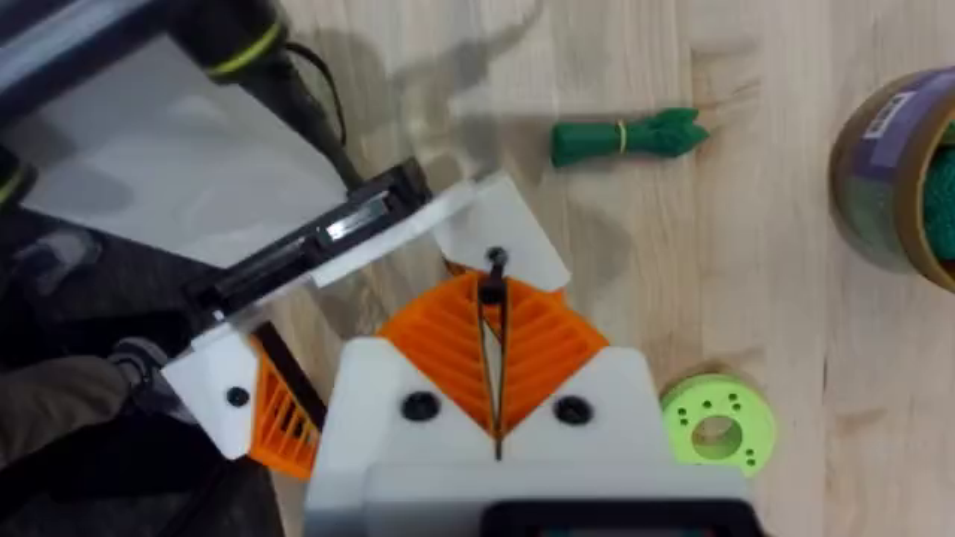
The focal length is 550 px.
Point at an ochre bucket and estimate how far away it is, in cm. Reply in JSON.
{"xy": [910, 178], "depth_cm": 28.8}
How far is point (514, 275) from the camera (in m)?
0.23
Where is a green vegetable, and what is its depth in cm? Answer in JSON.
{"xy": [627, 137], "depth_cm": 36.1}
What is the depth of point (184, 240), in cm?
17.9
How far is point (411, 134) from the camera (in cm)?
38.9
